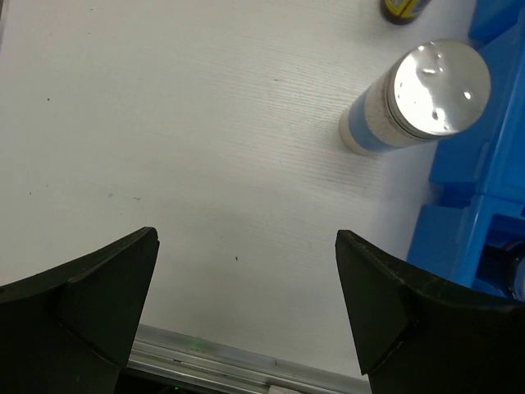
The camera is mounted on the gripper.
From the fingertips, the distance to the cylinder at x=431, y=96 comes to 139 millimeters.
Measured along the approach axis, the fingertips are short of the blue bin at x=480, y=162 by 95 millimeters.
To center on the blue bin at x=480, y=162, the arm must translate right.
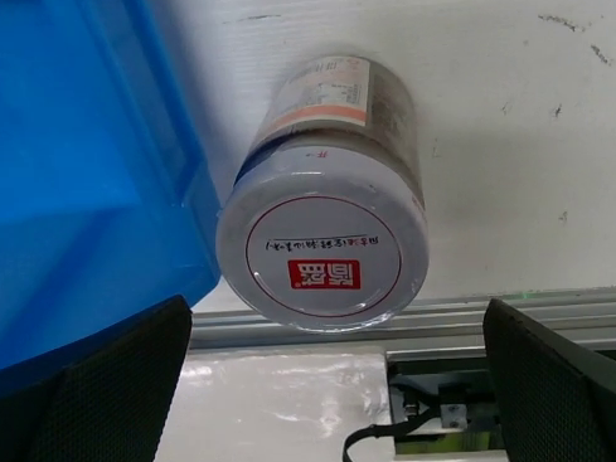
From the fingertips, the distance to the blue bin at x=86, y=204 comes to 165 millimeters.
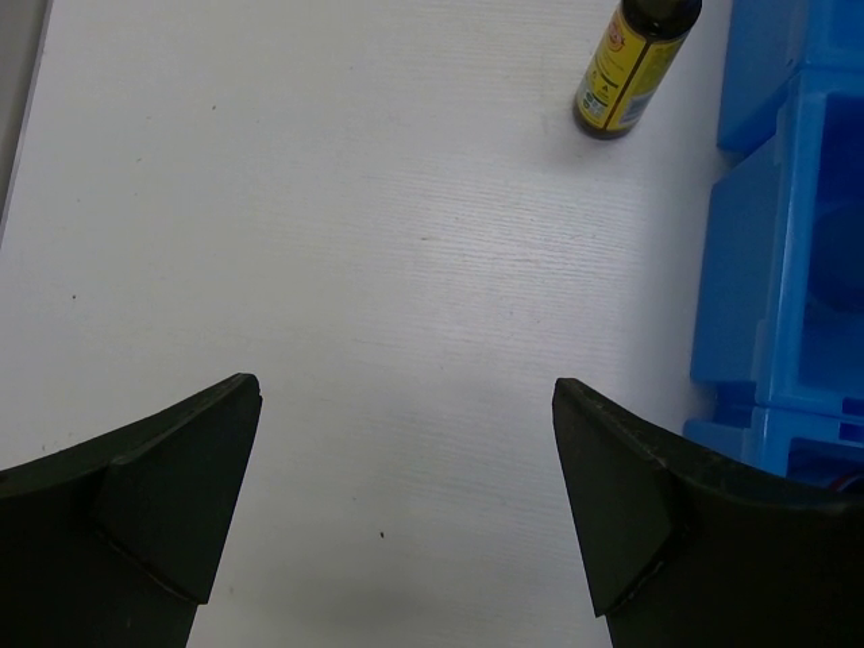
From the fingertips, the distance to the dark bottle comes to 222 millimeters.
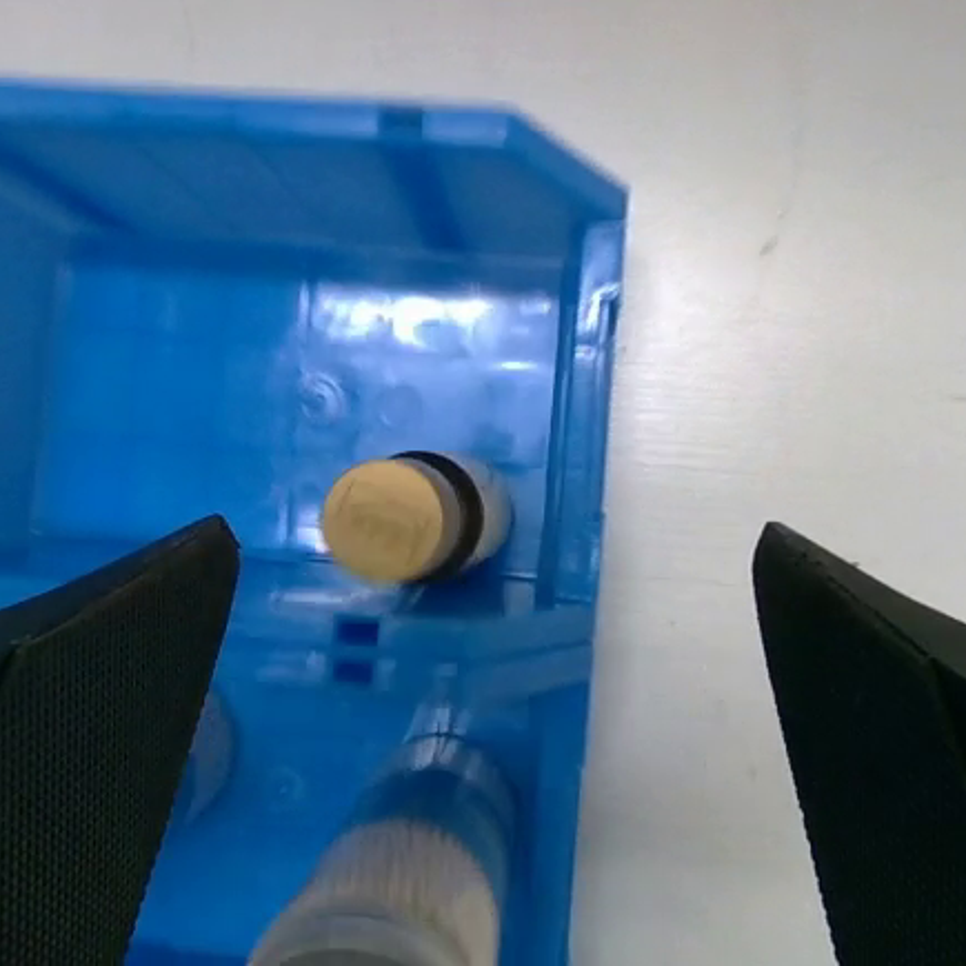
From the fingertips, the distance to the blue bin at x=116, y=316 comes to 268 millimeters.
